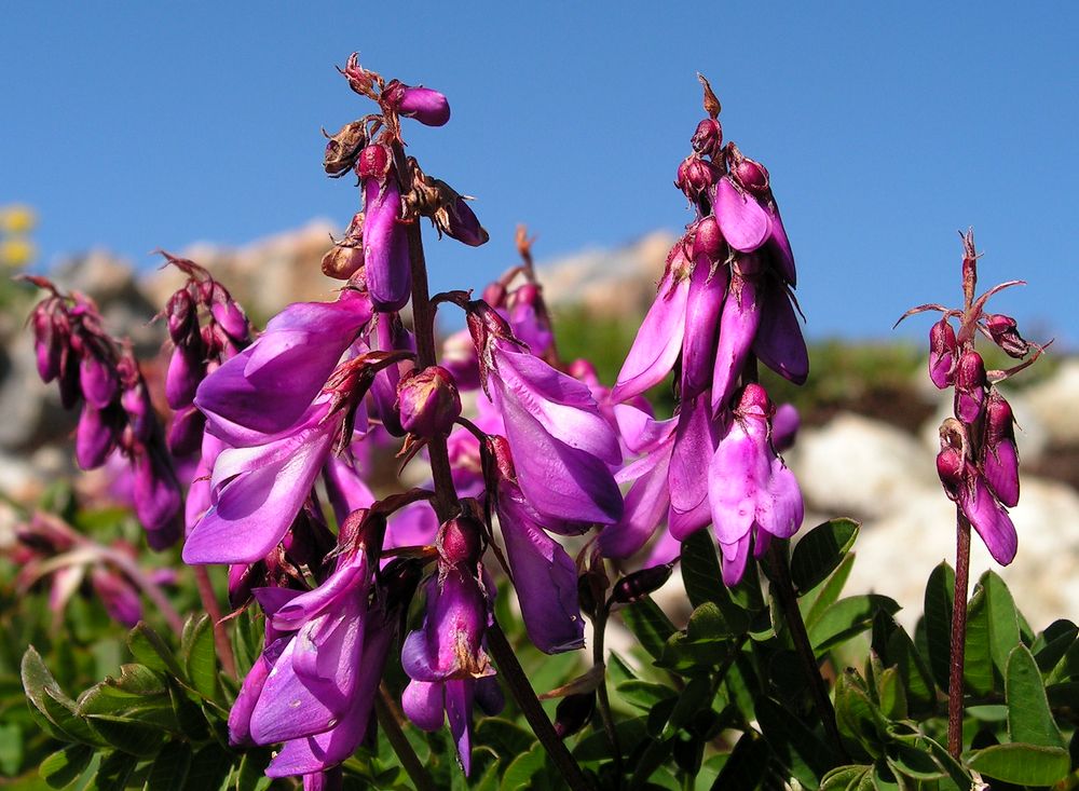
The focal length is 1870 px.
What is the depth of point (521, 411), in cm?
20.3
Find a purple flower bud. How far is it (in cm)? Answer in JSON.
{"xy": [1000, 450], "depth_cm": 21.6}
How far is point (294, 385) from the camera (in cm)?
20.2
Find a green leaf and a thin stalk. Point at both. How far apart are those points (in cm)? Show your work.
Green leaf: pixel (940, 622), depth ~ 24.1 cm
Thin stalk: pixel (958, 633), depth ~ 21.6 cm
Difference across the image ~ 0.4 cm
Depth difference = 24.1 - 21.6 = 2.5 cm
Straight-line distance = sqrt(difference across the image**2 + depth difference**2) = sqrt(0.4**2 + 2.5**2) = 2.5 cm
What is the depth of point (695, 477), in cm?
21.5
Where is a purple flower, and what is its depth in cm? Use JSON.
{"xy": [749, 488], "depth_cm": 20.7}
